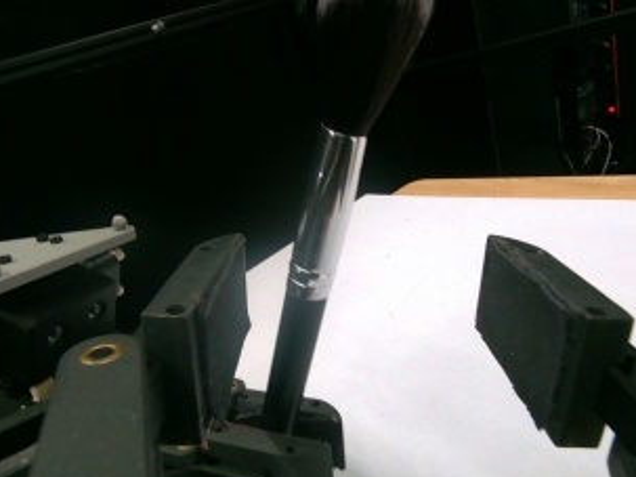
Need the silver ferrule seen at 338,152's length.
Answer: Maybe 4.5 centimetres.
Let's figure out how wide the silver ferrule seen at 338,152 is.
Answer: Approximately 1.1 centimetres.
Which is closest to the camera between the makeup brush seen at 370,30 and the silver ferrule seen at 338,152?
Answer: It looks like the makeup brush is nearer.
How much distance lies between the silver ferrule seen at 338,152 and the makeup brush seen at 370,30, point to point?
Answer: Approximately 3.7 centimetres.
